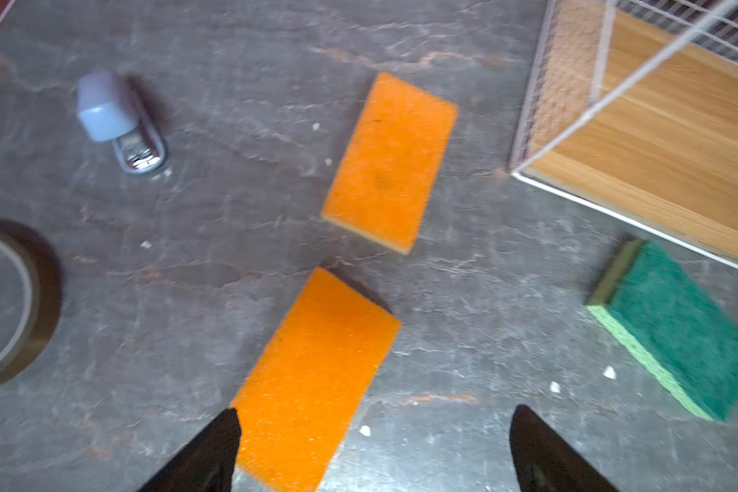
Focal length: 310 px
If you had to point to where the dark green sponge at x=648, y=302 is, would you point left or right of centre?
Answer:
right
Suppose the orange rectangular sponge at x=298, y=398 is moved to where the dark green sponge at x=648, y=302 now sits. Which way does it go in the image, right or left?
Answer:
right
